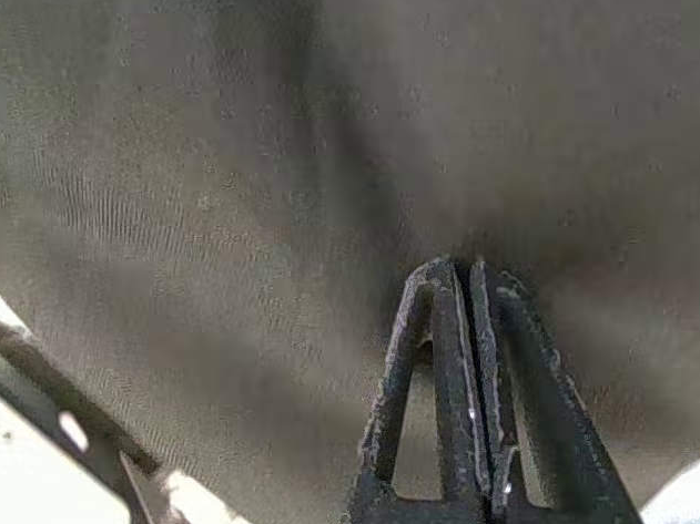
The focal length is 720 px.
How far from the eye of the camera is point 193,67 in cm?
14.6

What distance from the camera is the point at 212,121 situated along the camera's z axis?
14.8cm

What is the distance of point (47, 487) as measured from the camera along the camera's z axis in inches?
14.13

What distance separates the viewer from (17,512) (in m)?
0.356

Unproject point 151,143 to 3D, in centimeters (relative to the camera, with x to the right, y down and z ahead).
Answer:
(-4.0, -2.4, 15.2)

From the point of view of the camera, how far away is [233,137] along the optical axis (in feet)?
0.486

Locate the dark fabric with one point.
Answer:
[354,74]

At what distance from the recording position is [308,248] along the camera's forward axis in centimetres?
14.5

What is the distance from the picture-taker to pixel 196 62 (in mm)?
146

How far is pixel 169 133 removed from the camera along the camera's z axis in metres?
0.151
